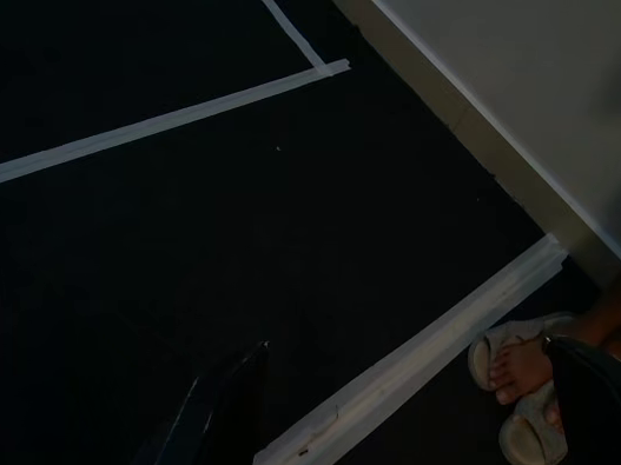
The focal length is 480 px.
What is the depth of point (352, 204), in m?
0.996
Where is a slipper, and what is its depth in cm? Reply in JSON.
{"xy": [533, 446], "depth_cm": 84.0}
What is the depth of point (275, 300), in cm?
85.6
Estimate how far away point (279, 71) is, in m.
1.112
